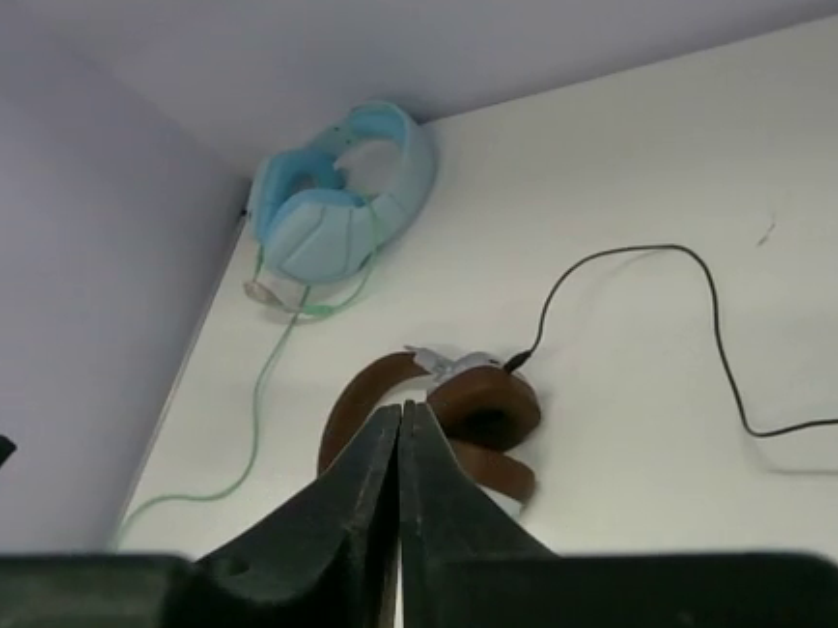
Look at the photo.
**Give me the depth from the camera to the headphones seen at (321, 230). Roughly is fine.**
That's 71 centimetres.

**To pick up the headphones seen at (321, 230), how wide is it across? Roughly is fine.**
Something like 19 centimetres.

